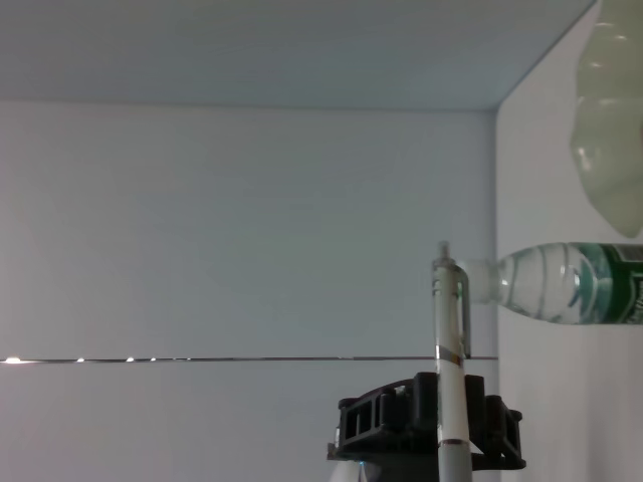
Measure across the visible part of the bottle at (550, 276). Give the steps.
Physical size ≈ 5.7 cm
Endpoints: (550, 243), (550, 322)
Size in the image = 322 − 243 = 79 px
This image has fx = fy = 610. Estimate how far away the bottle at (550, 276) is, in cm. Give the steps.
Depth = focal length × physical size ÷ size in the image = 610 × 5.7 ÷ 79 = 44.0 cm
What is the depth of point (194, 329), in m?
0.872
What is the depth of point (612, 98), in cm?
51.5
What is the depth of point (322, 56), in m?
0.752
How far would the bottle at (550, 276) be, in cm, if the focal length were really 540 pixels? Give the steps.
Depth = focal length × physical size ÷ size in the image = 540 × 5.7 ÷ 79 = 39.0 cm
